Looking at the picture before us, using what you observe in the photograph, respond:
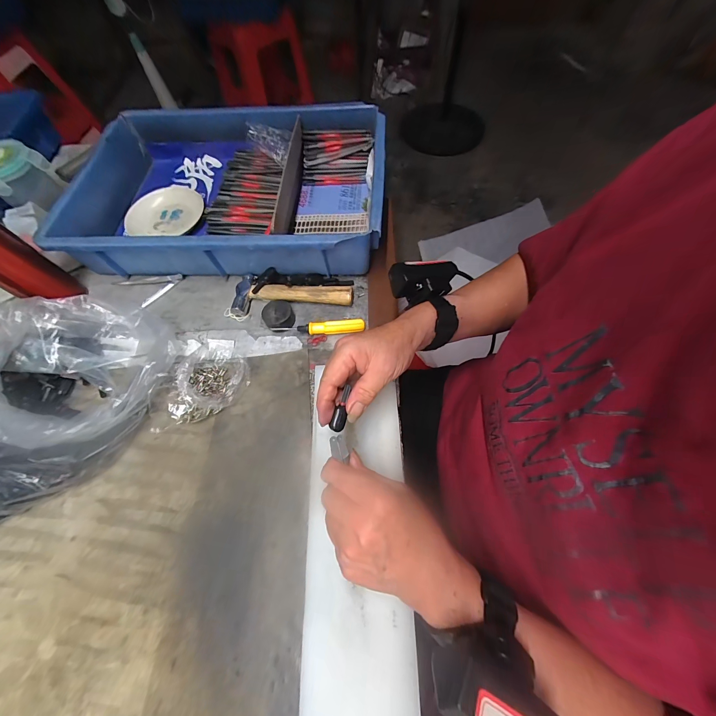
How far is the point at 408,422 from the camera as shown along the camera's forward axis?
1.418 feet

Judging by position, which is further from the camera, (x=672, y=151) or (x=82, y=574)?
(x=82, y=574)

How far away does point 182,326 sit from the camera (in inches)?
16.43

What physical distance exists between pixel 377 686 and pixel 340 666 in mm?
31

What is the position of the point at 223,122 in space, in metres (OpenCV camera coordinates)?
(-0.223, -0.390, 0.511)

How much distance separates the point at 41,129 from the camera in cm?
56.0

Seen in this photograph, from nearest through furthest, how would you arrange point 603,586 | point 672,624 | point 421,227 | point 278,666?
point 672,624 < point 603,586 < point 278,666 < point 421,227

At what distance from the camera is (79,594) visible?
0.289 metres

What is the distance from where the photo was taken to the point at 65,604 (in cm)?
28.5

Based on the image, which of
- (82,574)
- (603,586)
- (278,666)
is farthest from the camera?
(82,574)

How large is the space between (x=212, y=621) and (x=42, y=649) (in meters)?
0.149

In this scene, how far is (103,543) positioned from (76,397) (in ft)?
0.575

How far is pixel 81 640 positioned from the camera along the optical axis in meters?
0.273

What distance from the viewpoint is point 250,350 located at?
0.392m

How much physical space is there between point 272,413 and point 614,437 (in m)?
0.302

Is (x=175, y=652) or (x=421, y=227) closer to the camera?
(x=175, y=652)

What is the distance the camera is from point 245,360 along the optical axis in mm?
376

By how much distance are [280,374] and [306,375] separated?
0.032 meters

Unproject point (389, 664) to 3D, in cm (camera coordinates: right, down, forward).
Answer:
(2.5, 24.5, 24.7)

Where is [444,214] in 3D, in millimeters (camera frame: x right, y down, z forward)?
(398, -654, 1414)

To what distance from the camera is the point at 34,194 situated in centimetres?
45.9

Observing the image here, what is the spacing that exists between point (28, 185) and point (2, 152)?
4.5 cm

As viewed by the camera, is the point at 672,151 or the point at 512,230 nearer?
the point at 672,151
